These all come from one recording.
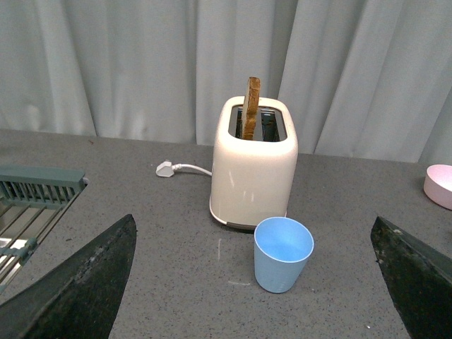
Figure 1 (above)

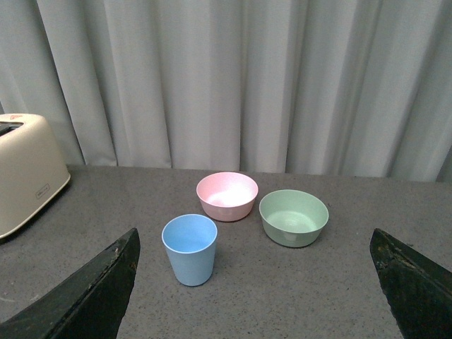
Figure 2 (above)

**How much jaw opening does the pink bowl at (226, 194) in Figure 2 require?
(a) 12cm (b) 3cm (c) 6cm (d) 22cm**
a

